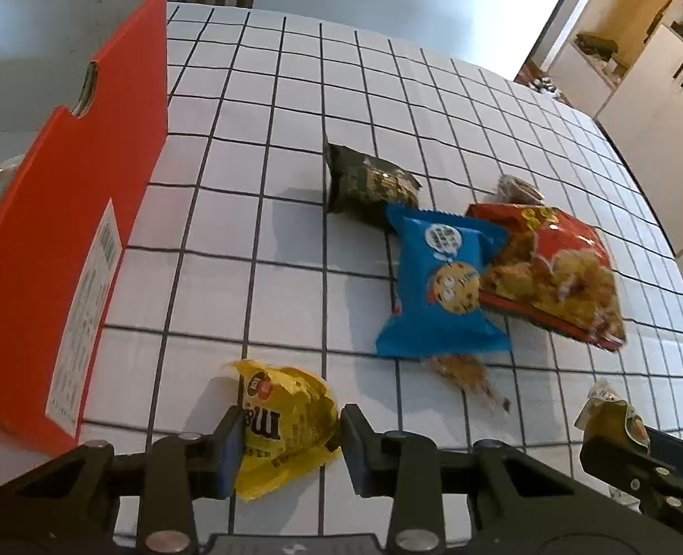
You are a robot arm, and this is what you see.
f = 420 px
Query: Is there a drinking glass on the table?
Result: No, there is no drinking glass visible on the table.
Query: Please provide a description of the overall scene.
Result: Several small wrapped snacks in various colours lie on a table covered with a white cloth patterned with a dark grid. A red box stands at the left side, and dark gripper jaws are visible along the bottom of the view. Part of a room with pale furniture can be seen in the background.
Query: Tell me how far into the scene the spot at pixel (280,283) sits, measured from the camera. (in cm)
Result: 21.5
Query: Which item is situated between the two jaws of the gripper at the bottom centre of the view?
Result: A crumpled yellow M&M's packet is situated between the two jaws.
